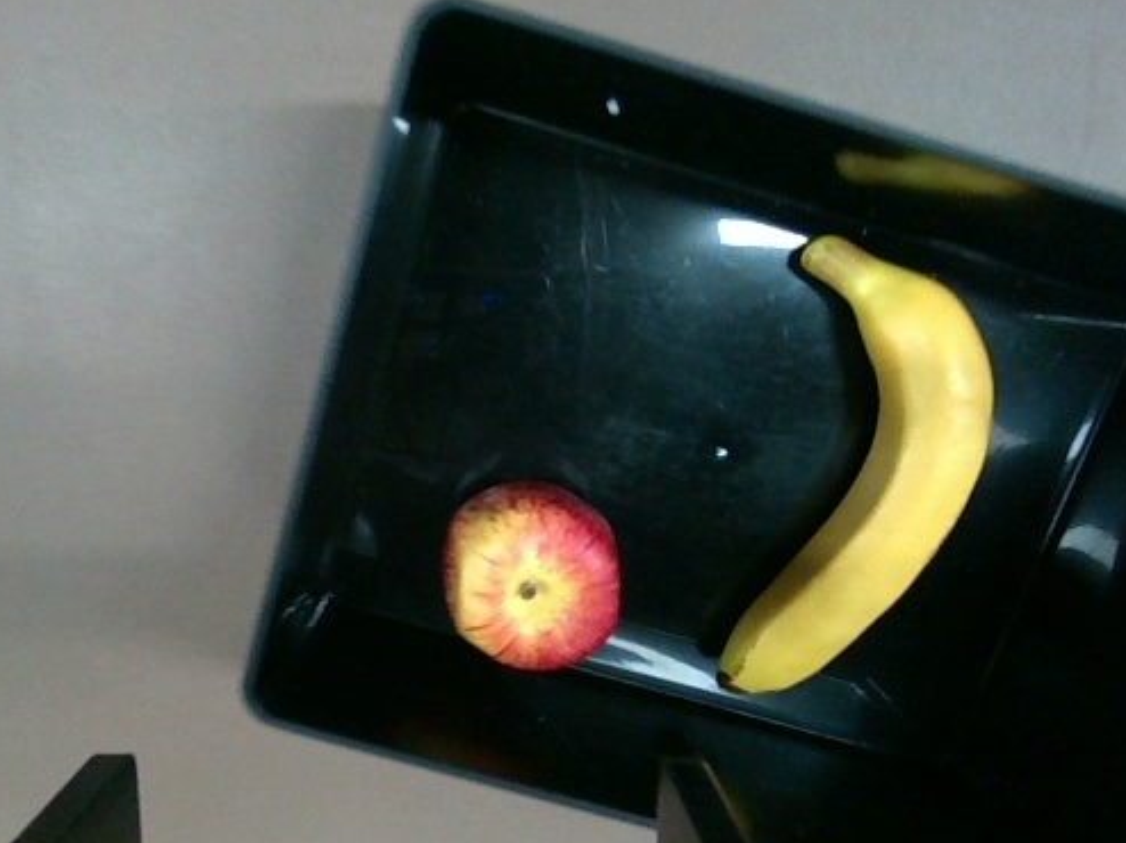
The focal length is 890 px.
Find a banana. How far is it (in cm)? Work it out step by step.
Location: (899, 509)
Opposite edges: (833, 656), (910, 272)
Size in pixels = sqrt((910 - 833)^2 + (656 - 272)^2) = 392 px
Actual size: about 15.5 cm
Depth = focal length * actual size / size in pixels = 890 * 15.5 / 392 = 35.2 cm
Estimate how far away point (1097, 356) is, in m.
0.37
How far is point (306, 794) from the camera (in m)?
0.43
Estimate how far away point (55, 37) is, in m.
0.35
